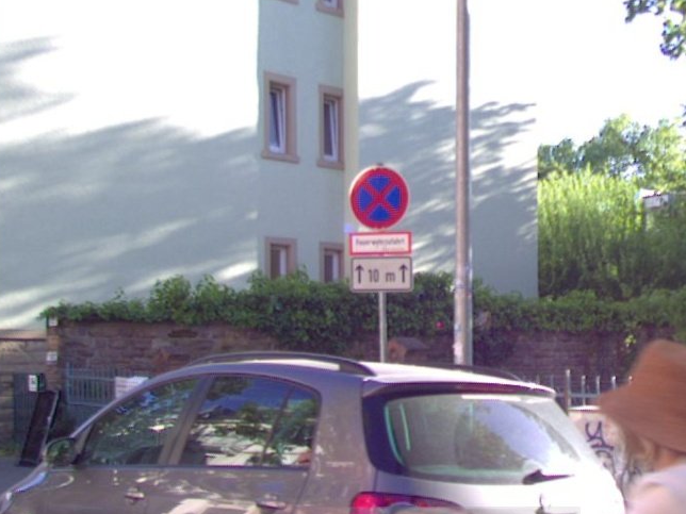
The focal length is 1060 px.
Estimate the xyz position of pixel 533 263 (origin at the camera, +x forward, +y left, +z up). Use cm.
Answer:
(2675, -487, -16)

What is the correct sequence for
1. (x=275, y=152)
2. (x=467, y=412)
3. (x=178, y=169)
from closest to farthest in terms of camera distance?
1. (x=467, y=412)
2. (x=178, y=169)
3. (x=275, y=152)

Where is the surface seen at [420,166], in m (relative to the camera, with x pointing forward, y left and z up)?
(24.54, -1.81, 1.99)

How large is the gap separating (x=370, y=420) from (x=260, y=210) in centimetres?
1838

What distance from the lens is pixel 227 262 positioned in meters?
21.7

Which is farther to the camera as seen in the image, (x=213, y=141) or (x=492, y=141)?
(x=492, y=141)

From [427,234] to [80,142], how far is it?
814 cm

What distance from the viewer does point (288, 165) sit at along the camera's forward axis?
2287 cm

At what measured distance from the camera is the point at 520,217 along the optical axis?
26.5 m

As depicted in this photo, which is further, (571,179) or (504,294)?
(571,179)

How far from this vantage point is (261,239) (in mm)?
22273

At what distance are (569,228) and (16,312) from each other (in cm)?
1536

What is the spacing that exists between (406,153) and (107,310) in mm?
9726

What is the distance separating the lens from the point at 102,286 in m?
20.1

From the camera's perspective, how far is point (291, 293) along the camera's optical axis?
18.5 metres

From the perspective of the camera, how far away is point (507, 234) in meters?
26.2

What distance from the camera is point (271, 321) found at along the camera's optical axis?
18.0 metres

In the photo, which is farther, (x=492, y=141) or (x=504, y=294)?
(x=492, y=141)

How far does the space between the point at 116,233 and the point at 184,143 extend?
2.33m

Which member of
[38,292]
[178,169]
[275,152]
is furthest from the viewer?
[275,152]

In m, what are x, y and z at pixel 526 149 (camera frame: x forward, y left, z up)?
(26.91, -4.69, 2.64)

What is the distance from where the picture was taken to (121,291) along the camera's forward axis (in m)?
16.8

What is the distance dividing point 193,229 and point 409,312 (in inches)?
184
